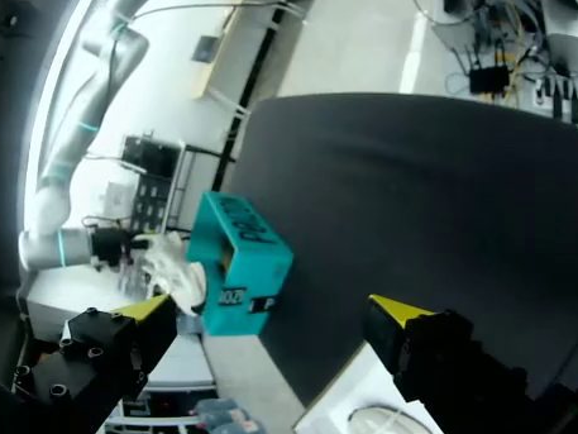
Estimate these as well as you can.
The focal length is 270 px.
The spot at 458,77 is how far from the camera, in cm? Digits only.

91.9

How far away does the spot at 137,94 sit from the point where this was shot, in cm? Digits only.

244.3

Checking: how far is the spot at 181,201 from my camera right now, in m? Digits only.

3.222

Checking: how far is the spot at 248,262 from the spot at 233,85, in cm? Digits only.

305.7

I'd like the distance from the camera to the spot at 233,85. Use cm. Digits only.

302.4

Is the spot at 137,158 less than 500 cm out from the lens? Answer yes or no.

Yes

